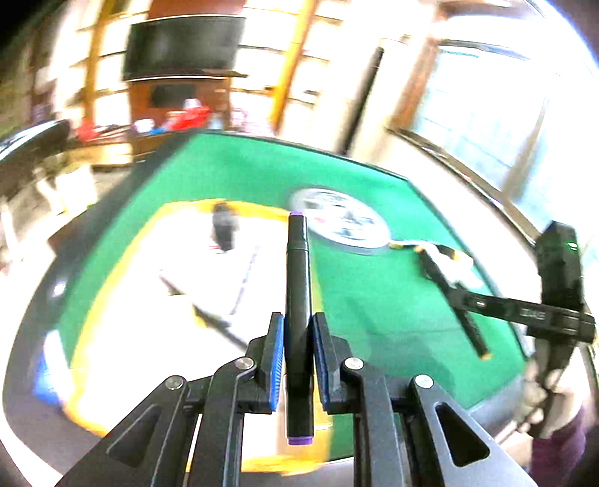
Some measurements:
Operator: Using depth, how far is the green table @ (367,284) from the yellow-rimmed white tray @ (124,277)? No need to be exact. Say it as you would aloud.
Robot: Thirty-one centimetres.
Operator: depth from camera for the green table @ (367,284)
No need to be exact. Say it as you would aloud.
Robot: Thirty-two centimetres.
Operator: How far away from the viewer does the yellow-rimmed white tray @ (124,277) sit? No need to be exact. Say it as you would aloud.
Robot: Nineteen centimetres.
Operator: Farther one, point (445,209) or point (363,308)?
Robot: Point (445,209).
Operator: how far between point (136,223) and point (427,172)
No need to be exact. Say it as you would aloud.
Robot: One hundred eighty-one centimetres.
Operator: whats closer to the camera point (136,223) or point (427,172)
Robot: Point (136,223).
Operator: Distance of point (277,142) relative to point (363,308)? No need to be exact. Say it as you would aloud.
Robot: Sixty-three centimetres.
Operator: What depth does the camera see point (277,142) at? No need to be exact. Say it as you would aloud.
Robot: Sixty-nine centimetres.
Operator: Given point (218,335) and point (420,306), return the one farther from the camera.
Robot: Point (420,306).
